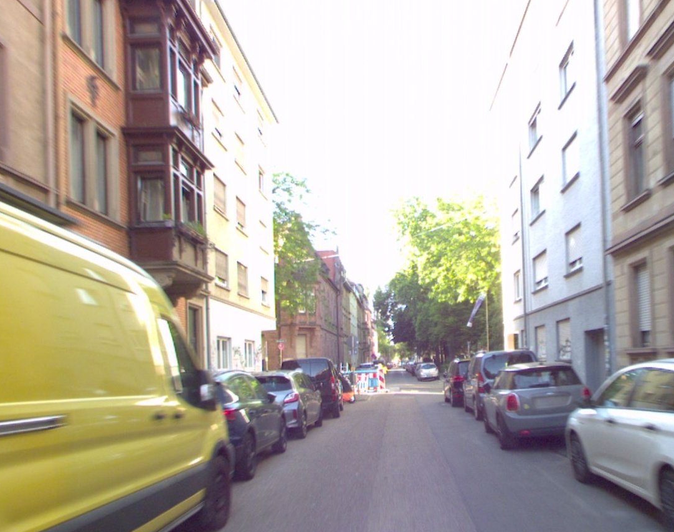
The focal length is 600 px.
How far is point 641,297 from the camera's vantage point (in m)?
13.6

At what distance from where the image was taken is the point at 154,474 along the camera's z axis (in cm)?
428

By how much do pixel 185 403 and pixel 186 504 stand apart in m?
0.84

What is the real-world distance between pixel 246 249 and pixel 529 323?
12.6m

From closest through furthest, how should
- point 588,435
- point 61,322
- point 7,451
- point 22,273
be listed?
1. point 7,451
2. point 22,273
3. point 61,322
4. point 588,435

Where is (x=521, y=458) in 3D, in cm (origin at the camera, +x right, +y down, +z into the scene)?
(281, 289, 861)

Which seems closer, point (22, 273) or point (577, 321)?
point (22, 273)

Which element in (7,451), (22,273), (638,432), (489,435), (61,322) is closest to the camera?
(7,451)

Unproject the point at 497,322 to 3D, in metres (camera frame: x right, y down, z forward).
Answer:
(13.73, 4.80, 49.75)

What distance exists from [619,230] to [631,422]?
34.3 ft

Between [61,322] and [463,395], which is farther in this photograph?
[463,395]

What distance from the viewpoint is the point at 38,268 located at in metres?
3.40

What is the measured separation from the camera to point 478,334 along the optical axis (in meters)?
57.8

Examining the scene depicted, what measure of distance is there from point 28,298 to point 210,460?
2.83 metres

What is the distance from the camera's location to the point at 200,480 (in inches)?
204

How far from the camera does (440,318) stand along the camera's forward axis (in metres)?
56.4

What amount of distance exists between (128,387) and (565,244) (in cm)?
1789

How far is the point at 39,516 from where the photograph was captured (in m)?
2.97

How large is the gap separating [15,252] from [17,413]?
802mm

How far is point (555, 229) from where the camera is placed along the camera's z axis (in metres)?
20.8

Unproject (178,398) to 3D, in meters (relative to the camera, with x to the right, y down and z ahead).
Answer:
(-1.28, 1.10, 5.02)

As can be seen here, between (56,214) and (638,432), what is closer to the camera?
(56,214)

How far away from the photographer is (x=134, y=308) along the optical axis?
4508 mm
